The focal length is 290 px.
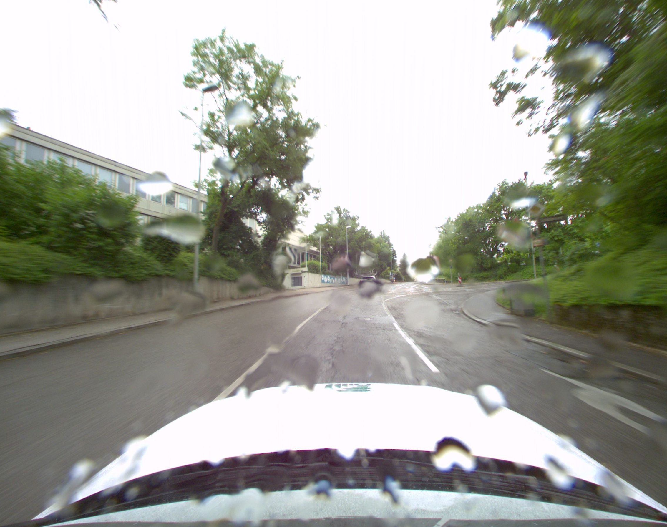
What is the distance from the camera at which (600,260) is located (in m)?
8.86

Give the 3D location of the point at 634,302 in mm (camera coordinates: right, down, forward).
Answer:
(6283, 810, 5691)

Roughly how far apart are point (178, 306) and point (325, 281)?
121ft

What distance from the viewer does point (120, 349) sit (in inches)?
243

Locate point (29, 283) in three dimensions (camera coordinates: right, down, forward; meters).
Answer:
(-8.02, 0.55, 7.85)

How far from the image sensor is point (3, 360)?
17.5ft

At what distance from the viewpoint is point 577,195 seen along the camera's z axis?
13.8m

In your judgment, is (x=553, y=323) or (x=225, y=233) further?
(x=225, y=233)

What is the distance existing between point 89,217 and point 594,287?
15.2 meters

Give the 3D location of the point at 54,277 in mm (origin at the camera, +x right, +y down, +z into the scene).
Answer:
(-7781, 395, 8277)

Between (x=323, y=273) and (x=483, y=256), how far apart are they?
83.6ft

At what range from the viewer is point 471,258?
40.1 metres

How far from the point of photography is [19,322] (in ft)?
24.9

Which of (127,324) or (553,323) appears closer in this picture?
(553,323)

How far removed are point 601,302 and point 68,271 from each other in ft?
47.1

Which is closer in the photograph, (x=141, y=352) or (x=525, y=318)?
(x=141, y=352)

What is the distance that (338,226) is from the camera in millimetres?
56230

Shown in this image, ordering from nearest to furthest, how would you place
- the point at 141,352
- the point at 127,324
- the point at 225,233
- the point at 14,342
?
1. the point at 141,352
2. the point at 14,342
3. the point at 127,324
4. the point at 225,233

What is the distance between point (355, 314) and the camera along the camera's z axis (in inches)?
465

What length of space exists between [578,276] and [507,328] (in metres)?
3.45

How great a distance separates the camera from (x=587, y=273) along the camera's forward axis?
8.98 meters

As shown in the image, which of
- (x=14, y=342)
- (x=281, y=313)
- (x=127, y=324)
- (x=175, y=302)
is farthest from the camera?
(x=175, y=302)

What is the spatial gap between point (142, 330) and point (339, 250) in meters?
48.7
